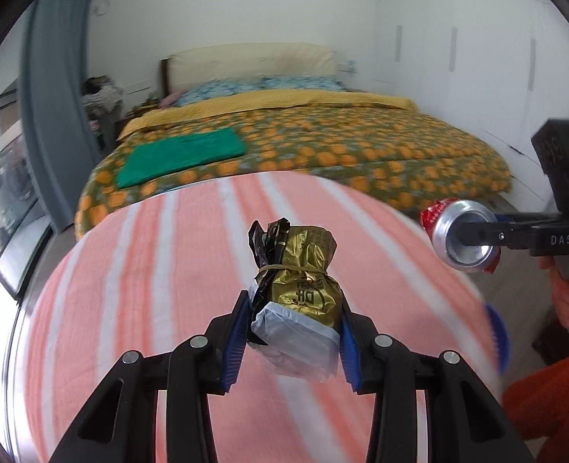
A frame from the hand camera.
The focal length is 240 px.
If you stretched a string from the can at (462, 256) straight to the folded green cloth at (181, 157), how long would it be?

61.5 centimetres.

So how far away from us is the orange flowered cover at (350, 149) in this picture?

60.2 centimetres.

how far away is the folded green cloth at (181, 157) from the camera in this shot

55.3 centimetres.

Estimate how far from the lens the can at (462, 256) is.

15.0 centimetres.

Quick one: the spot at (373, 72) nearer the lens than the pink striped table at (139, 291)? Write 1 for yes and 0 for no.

0

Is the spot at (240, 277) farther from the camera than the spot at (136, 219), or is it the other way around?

The spot at (136, 219).

